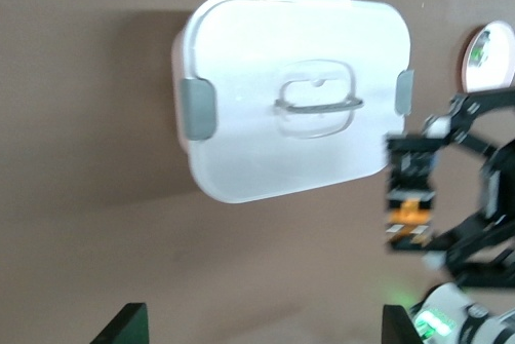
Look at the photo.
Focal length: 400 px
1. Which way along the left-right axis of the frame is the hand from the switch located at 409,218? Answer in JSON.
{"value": "left"}
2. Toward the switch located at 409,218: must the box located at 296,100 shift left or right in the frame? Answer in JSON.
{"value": "right"}
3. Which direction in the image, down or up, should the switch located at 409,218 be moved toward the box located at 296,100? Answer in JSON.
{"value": "up"}
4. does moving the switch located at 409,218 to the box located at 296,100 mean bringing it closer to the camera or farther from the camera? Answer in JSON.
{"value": "farther"}
